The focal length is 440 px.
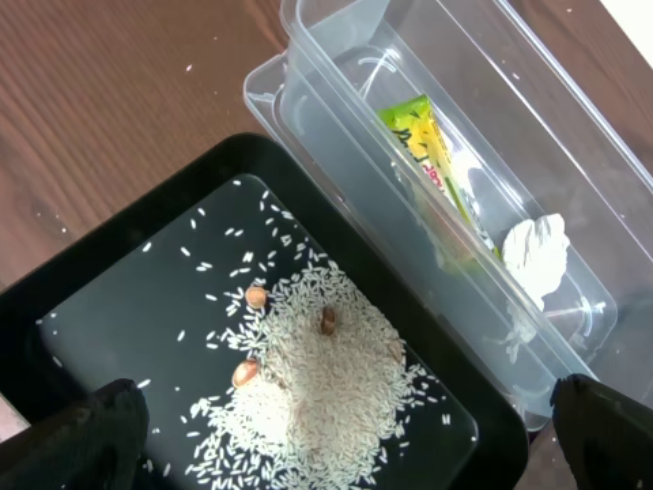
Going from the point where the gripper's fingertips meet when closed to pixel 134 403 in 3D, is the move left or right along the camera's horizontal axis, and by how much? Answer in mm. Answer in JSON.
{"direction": "left", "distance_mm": 44}

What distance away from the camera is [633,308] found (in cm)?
33.2

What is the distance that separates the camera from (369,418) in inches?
11.34

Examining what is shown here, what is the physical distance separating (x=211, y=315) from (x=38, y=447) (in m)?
0.216

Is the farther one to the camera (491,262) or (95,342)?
(95,342)

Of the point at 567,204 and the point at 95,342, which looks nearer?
the point at 95,342

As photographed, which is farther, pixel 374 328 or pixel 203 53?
pixel 203 53

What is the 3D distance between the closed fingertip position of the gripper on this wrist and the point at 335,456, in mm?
207

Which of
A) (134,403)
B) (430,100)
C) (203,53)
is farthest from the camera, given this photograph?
(430,100)

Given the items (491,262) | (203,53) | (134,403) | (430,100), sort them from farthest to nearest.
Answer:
(430,100), (203,53), (491,262), (134,403)

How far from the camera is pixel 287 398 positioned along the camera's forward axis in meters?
0.278

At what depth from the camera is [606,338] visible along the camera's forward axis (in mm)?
338

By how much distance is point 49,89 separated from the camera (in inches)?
11.45

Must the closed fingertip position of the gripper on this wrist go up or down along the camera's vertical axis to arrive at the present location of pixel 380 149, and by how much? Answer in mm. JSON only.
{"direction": "up", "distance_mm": 86}

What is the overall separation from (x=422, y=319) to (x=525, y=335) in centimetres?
6.9

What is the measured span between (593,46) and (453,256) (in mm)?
370

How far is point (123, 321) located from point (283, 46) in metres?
0.233

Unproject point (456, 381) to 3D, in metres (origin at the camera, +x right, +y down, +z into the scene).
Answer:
(0.090, 0.095, 0.300)

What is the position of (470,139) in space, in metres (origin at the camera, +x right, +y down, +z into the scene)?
(0.122, -0.089, 0.370)

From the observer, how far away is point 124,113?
0.299 metres

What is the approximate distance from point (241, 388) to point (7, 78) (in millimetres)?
244

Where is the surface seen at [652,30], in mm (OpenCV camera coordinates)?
(354, -233, 459)

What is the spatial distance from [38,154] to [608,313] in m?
0.430

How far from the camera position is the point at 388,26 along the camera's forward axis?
0.342 meters

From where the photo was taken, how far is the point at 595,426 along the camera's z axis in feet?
0.257

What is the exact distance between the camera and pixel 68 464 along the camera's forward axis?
72mm

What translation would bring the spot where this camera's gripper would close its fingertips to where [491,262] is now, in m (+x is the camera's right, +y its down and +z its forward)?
(0.082, -0.026, 0.129)
